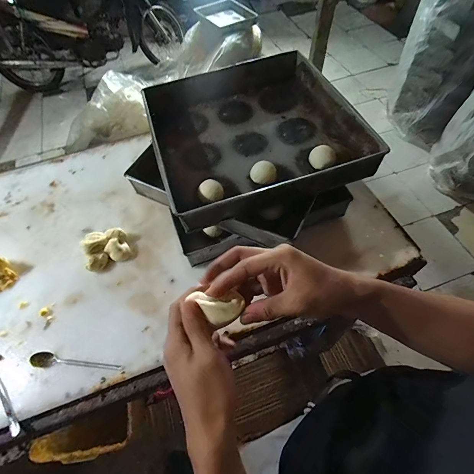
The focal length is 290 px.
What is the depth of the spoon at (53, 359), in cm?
58.0
